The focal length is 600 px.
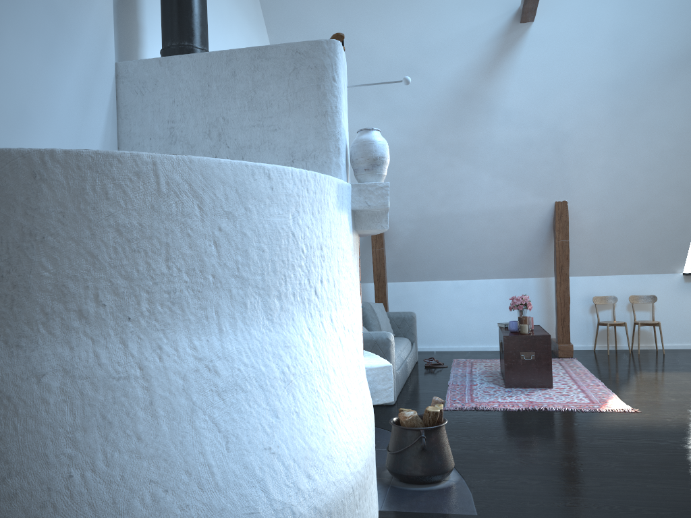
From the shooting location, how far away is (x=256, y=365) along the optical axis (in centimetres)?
210

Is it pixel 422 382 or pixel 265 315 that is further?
pixel 422 382

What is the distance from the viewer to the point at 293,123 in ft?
9.69

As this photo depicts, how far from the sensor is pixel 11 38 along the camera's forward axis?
2.42 meters

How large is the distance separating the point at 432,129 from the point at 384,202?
399 cm

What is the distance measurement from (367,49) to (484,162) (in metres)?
1.86

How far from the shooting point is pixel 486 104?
6397 millimetres

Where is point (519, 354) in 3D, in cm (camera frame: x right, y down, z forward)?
(162, 89, 555)

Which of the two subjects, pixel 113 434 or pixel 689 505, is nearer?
pixel 113 434

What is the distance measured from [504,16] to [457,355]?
4.06 metres

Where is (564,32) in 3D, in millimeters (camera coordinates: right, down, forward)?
(2130, -2202, 5821)

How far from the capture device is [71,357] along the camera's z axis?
6.06ft

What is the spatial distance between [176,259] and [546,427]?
3.19 meters

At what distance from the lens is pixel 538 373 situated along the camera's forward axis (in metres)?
5.52

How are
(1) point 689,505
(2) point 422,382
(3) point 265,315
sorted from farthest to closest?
(2) point 422,382 > (1) point 689,505 > (3) point 265,315

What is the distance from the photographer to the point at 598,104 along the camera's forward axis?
624 cm

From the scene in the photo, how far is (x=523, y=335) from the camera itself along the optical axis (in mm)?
5545

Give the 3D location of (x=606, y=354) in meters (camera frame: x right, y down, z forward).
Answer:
(3.19, 1.17, 7.30)

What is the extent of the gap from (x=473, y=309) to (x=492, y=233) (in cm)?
115

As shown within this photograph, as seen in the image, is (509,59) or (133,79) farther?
(509,59)

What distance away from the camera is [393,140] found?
6.83 meters

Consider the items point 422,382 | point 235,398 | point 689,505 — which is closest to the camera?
point 235,398

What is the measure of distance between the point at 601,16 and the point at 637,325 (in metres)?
3.91
